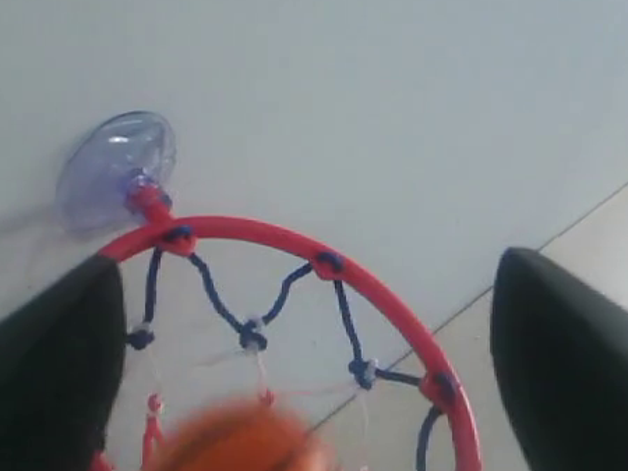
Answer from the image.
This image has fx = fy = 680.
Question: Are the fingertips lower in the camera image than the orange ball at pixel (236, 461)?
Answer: No.

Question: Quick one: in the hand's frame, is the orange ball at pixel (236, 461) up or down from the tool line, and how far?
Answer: The gripper should go 46 mm down.

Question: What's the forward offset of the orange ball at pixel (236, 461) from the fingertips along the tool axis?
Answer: 17 mm.

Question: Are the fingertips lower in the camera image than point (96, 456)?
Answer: No.

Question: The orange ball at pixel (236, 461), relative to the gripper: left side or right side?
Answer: Confirmed: left.

